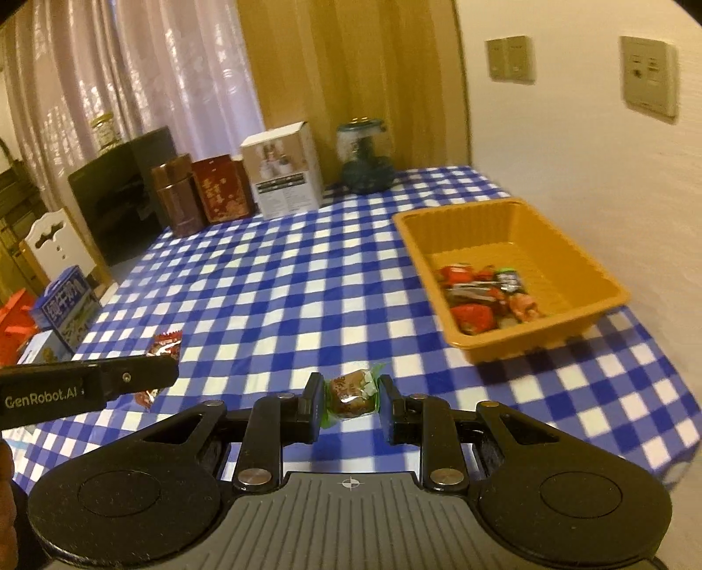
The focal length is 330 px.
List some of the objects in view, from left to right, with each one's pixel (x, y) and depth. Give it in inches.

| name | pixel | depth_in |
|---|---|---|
| brown metal canister | [177, 190] | 26.5 |
| red box | [224, 189] | 27.4 |
| white cardboard box | [281, 164] | 24.9 |
| beige curtain | [328, 64] | 24.2 |
| red candy wrapper | [453, 274] | 14.9 |
| red candy wrapper | [471, 318] | 12.2 |
| beige wall switch | [496, 49] | 17.9 |
| beige wall switch | [519, 50] | 15.1 |
| yellow plastic basket | [573, 290] | 13.2 |

